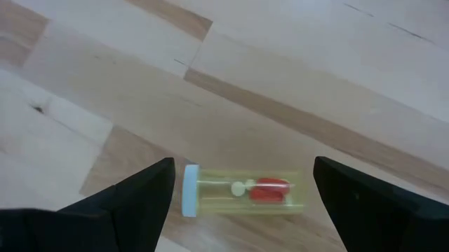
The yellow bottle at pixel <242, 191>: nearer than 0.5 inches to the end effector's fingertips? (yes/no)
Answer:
No
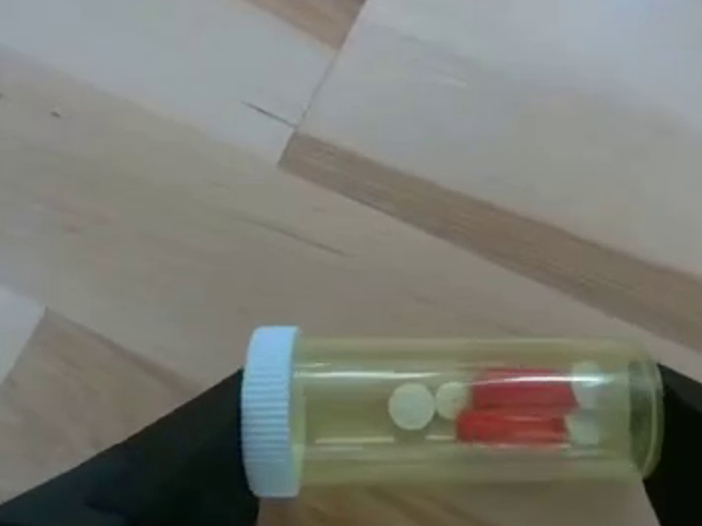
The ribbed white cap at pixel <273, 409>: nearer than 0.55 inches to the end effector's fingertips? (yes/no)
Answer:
No
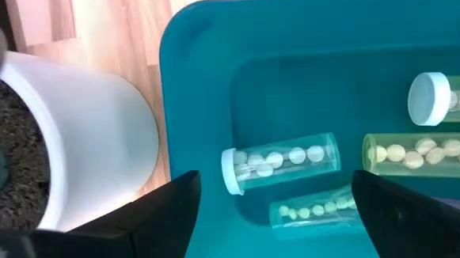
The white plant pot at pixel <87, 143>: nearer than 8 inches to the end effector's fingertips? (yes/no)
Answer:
Yes
